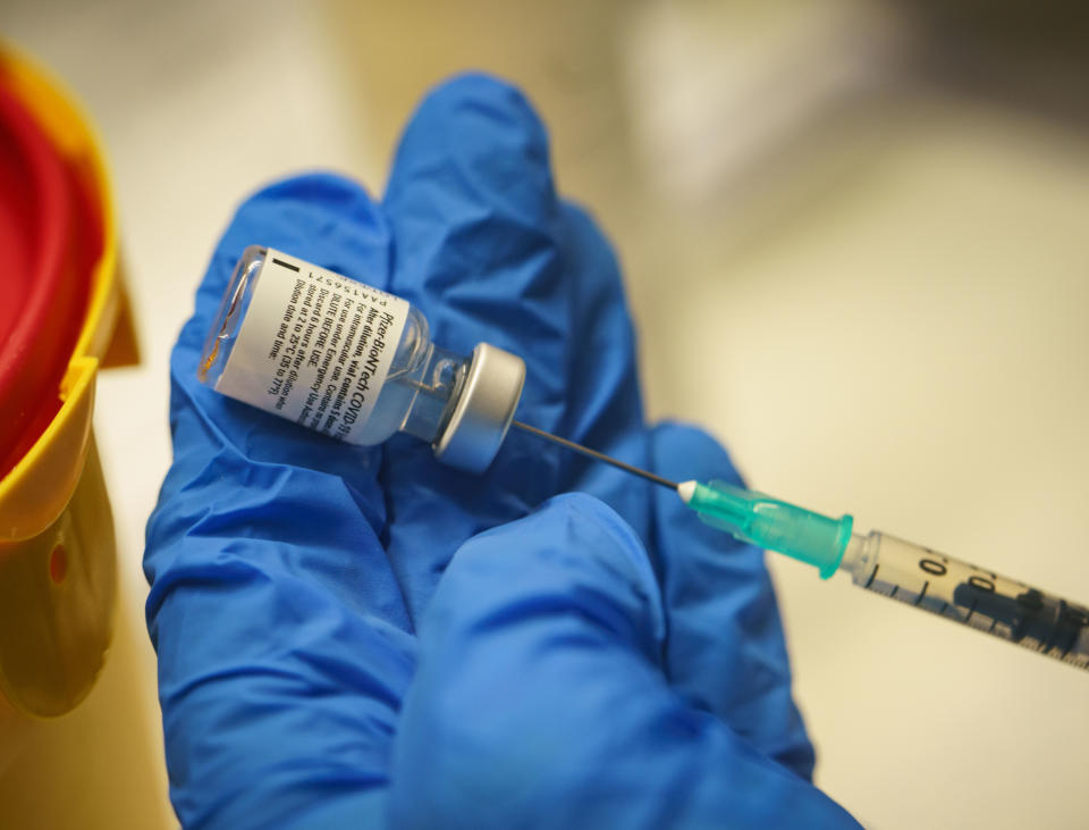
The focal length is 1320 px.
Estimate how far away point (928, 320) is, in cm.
22.7
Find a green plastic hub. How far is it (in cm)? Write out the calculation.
Pixel: (774, 524)
Edges: (692, 495), (845, 548)
Size in the image = sqrt((845 - 692)^2 + (548 - 495)^2) = 162 px
Real size ≈ 1.8 cm
Depth = focal length * real size / size in the image = 1320 * 1.8 / 162 = 14.7 cm
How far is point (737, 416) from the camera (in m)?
0.22
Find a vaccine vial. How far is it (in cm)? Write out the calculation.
Pixel: (354, 361)
Edges: (220, 311), (511, 420)
Size in the image = sqrt((511 - 220)^2 + (420 - 311)^2) = 311 px
Real size ≈ 3.4 cm
Depth = focal length * real size / size in the image = 1320 * 3.4 / 311 = 14.4 cm
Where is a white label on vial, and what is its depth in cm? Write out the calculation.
Pixel: (313, 346)
Edges: (220, 376), (406, 317)
Size in the image = sqrt((406 - 220)^2 + (376 - 317)^2) = 195 px
Real size ≈ 2.1 cm
Depth = focal length * real size / size in the image = 1320 * 2.1 / 195 = 14.2 cm
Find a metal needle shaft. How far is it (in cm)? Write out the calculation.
Pixel: (594, 454)
Edges: (511, 422), (676, 487)
Size in the image = sqrt((676 - 511)^2 + (487 - 422)^2) = 177 px
Real size ≈ 2.1 cm
Depth = focal length * real size / size in the image = 1320 * 2.1 / 177 = 15.7 cm
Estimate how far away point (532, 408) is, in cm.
16.4
